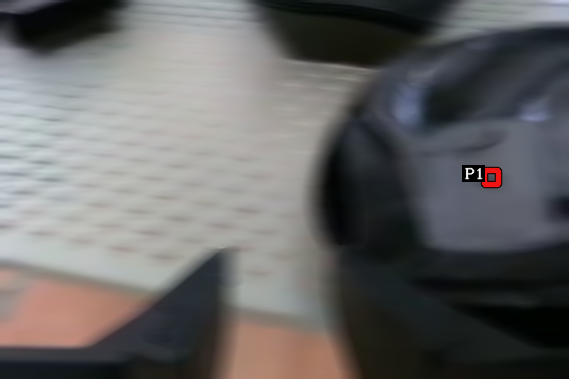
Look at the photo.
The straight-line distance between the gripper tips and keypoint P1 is 5.9 centimetres.
